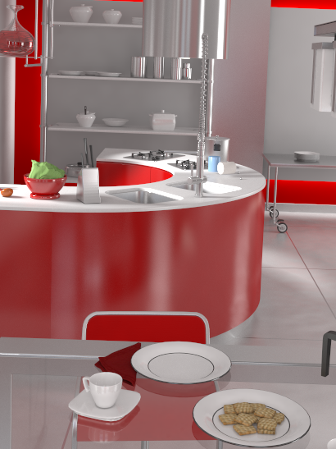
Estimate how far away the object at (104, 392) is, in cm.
136.9
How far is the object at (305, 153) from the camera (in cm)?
723.2
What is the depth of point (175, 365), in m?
1.551
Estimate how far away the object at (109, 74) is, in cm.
714.6
